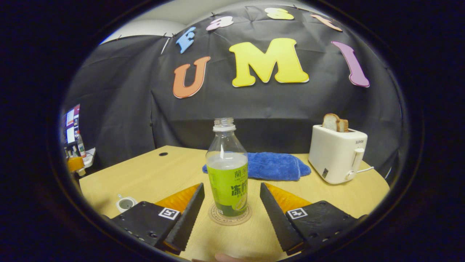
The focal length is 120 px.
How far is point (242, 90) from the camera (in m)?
0.534
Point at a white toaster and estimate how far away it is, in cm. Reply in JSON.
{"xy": [328, 155], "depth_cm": 24.1}
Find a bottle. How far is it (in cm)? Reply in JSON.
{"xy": [226, 154], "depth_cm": 14.2}
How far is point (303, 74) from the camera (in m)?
0.375
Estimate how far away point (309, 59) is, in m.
0.339
